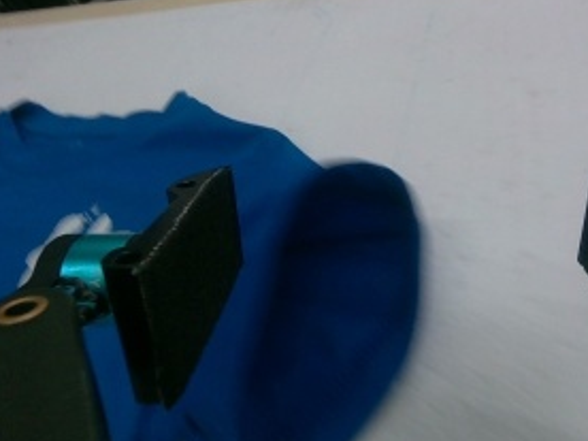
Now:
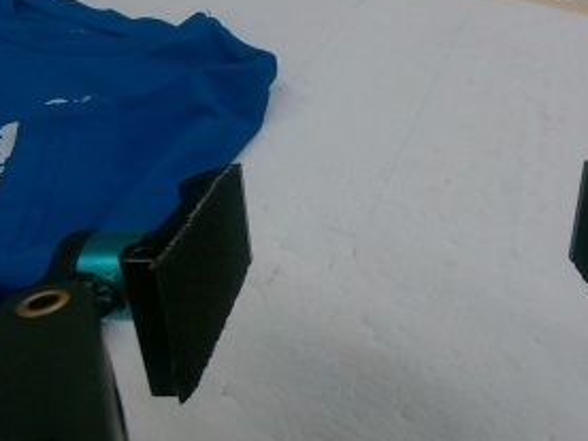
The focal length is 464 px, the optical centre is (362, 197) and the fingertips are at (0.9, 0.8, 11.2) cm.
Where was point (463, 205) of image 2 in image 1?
[464, 217]
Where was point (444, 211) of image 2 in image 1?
[446, 229]
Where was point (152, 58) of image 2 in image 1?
[146, 150]
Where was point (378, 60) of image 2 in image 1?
[355, 87]
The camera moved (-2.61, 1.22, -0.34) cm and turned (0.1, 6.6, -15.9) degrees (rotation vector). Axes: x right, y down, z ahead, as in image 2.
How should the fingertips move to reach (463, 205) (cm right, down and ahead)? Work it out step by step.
In image 1: (464, 217)
Lens distortion: small
Corrected for the turn = (464, 217) rotated by (-0.1, -6.6, 15.9) degrees = (401, 237)
Shift in x = 401 - 463 = -62 px
Pixels from centre = 401 - 362 = 39 px
Depth = (focal length × move right - pixels from centre × move ahead) / shift = (464 × (-2.61) - 39 × (-0.34)) / (-62) = (-1211.04 - (-13.26)) / (-62) = -1197.78 / (-62) = 19.3 cm
Right of the camera = (x - centre x) × depth / focal length = (463 - 362) × 19.3 / 464 = 4.2 cm
Down from the camera = (y - centre y) × depth / focal length = (205 - 197) × 19.3 / 464 = 0.3 cm
From the fingertips = (right, down, depth) - fingertips = (4.2, 0.3, 19.3) - (0.9, 0.8, 11.2) = (3.3, -0.5, 8.1) cm
Would the fingertips close on that exact spot? no
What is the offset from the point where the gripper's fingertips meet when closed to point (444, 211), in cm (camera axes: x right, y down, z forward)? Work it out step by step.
In image 1: (446, 229)
Lens distortion: small
Corrected for the turn = (446, 229) rotated by (-0.1, -6.6, 15.9) degrees = (380, 244)
Shift in x = 380 - 444 = -64 px
Pixels from centre = 380 - 362 = 18 px
Depth = (focal length × move right - pixels from centre × move ahead) / shift = (464 × (-2.61) - 18 × (-0.34)) / (-64) = (-1211.04 - (-6.12)) / (-64) = -1204.92 / (-64) = 18.8 cm
Right of the camera = (x - centre x) × depth / focal length = (444 - 362) × 18.8 / 464 = 3.3 cm
Down from the camera = (y - centre y) × depth / focal length = (211 - 197) × 18.8 / 464 = 0.6 cm
From the fingertips = (right, down, depth) - fingertips = (3.3, 0.6, 18.8) - (0.9, 0.8, 11.2) = (2.4, -0.2, 7.6) cm
Would the fingertips close on that exact spot? no
